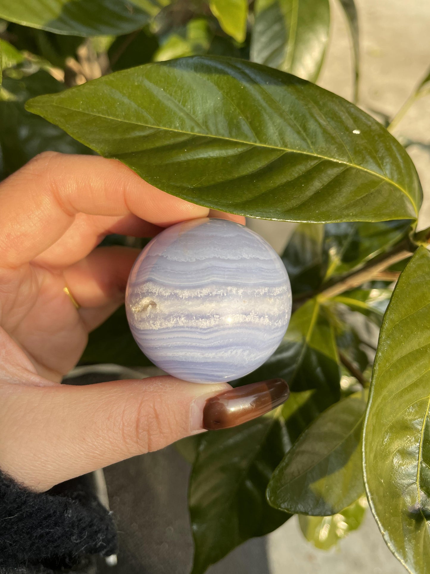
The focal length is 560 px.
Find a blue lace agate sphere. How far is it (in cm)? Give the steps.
Location: (208, 300)
Edges: (125, 303), (290, 297)
Size in the image = sqrt((290 - 125)**2 + (303 - 297)**2) = 165 px
Actual size ~ 4.7 cm
Depth = focal length * actual size / size in the image = 560 * 4.7 / 165 = 16.0 cm
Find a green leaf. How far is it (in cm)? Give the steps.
Location: (242, 139)
Edges: (30, 102), (420, 185)
Size in the image = sqrt((420 - 30)**2 + (185 - 102)**2) = 399 px
Actual size ~ 10.8 cm
Depth = focal length * actual size / size in the image = 560 * 10.8 / 399 = 15.2 cm
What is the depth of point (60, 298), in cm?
22.0
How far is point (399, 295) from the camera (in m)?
0.14
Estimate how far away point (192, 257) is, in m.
0.16
